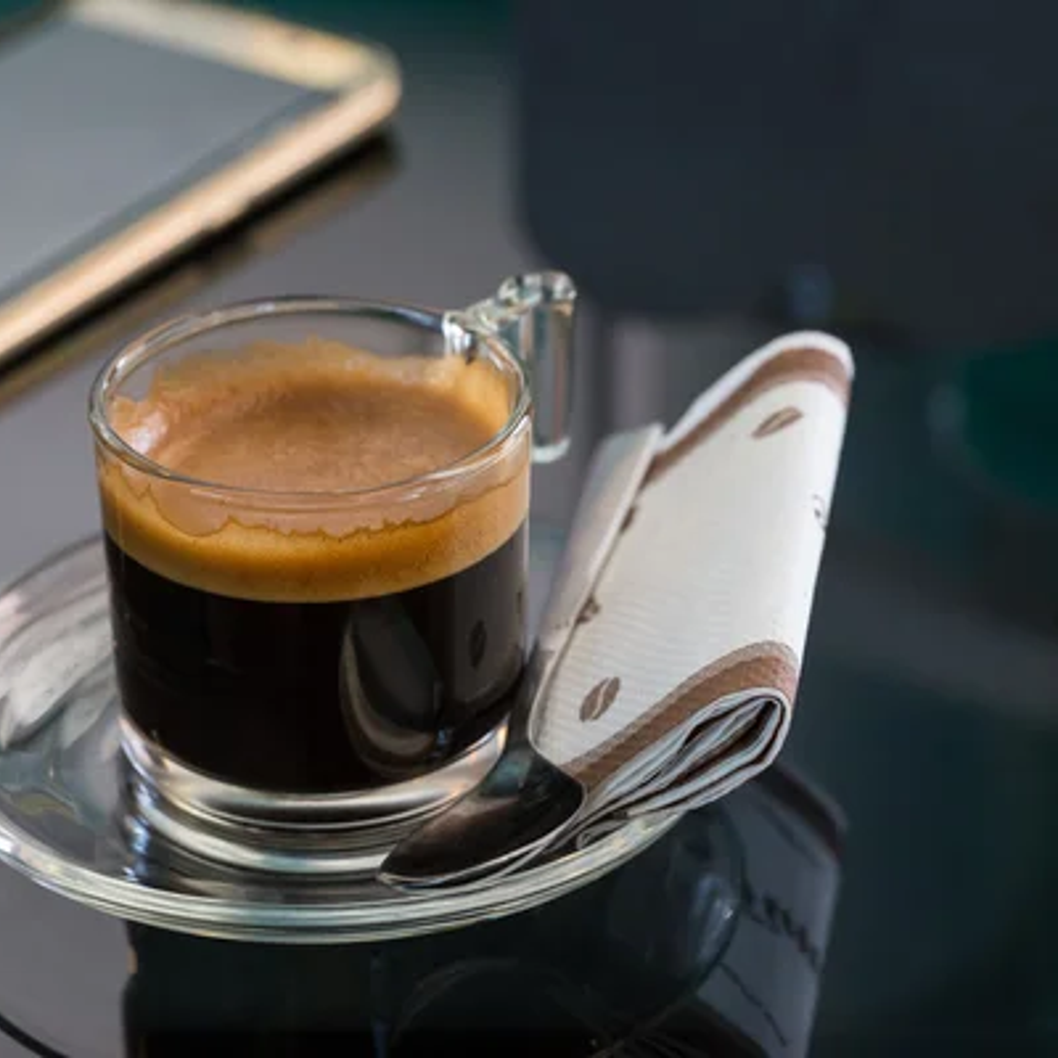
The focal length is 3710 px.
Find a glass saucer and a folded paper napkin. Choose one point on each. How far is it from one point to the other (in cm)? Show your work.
Glass saucer: at (83, 805), depth ≈ 49.8 cm
Folded paper napkin: at (702, 593), depth ≈ 49.3 cm
Difference in the image plane ≈ 8.7 cm
Depth difference = 49.8 − 49.3 = 0.5 cm
Total distance = √(difference in the image plane² + depth difference²) = √(8.7² + 0.5²) = 8.7 cm
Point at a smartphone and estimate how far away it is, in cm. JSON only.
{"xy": [3, 382], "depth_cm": 60.9}
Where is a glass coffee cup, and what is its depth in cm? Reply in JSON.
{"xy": [324, 559], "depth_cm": 46.8}
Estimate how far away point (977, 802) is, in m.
0.51
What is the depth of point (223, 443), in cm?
50.0
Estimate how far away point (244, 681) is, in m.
0.48
